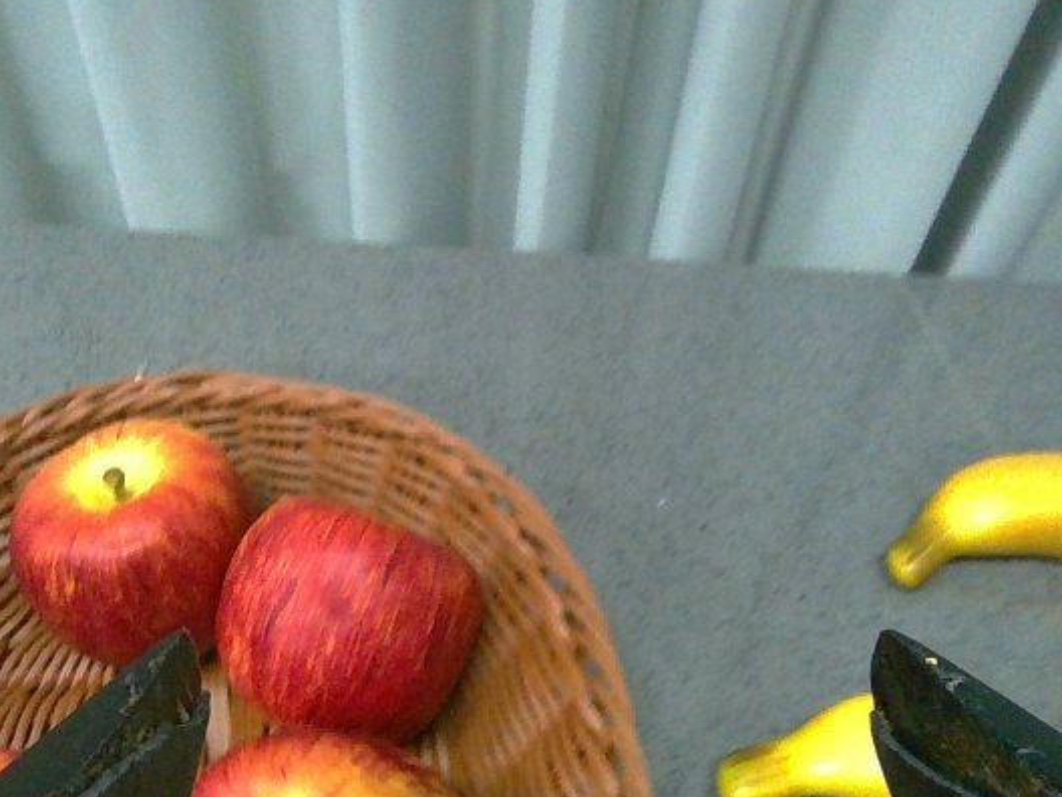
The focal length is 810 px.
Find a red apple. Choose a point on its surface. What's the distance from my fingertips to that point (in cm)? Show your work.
Where the fingertips would meet: at (518, 645), depth ≈ 10.2 cm
Red apple: at (348, 614), depth ≈ 19.2 cm
Ahead = object depth - fingertip depth = 19.2 - 10.2 = 9.0 cm
Right of the fingertips ≈ -3.3 cm
Down from the fingertips ≈ 1.2 cm
Total distance = √(ahead² + right² + down²) = √(9.0² + (-3.3)² + 1.2²) = 9.7 cm
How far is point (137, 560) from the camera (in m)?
0.21
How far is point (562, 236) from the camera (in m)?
0.49
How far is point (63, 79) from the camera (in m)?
0.47
